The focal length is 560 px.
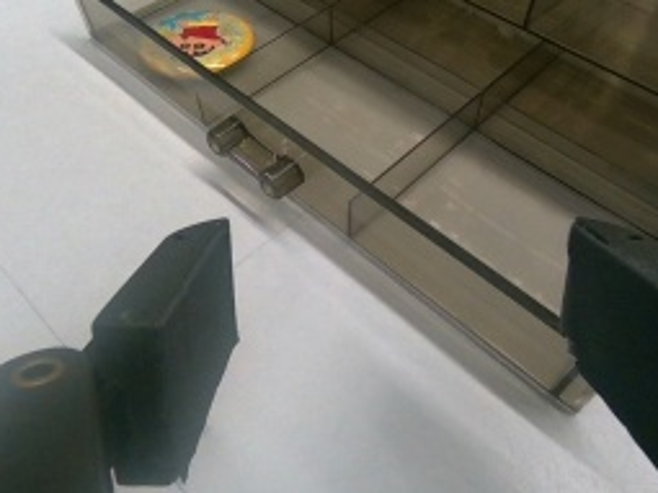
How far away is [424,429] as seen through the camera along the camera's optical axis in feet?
0.465

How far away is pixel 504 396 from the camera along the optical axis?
0.147m

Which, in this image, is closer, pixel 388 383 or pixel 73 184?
pixel 388 383

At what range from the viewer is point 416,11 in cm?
23.3

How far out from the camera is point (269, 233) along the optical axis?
0.177 meters

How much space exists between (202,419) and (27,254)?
4.73 inches

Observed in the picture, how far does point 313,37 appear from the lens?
9.21 inches

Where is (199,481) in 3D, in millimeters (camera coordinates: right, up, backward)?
(-30, -55, -135)

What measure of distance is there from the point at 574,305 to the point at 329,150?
0.395 ft

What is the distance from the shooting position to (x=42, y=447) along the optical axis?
0.055m

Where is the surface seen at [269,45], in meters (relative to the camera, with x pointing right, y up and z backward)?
(-0.024, 0.084, -0.232)

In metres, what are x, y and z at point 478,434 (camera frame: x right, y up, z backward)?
(0.038, -0.047, -0.141)

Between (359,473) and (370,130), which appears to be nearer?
(359,473)

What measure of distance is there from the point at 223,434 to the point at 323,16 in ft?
0.545

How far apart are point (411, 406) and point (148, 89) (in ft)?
0.508

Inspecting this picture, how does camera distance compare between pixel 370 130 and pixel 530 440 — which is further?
pixel 370 130

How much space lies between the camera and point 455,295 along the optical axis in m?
0.153

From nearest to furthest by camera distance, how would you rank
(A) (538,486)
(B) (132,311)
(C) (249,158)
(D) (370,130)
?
(B) (132,311), (A) (538,486), (C) (249,158), (D) (370,130)

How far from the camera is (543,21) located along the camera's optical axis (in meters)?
0.172

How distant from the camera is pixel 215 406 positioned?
0.145 metres

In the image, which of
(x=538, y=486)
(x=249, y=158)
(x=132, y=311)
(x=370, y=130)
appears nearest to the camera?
(x=132, y=311)

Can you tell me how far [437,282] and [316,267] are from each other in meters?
0.037

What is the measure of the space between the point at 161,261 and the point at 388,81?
6.33 inches
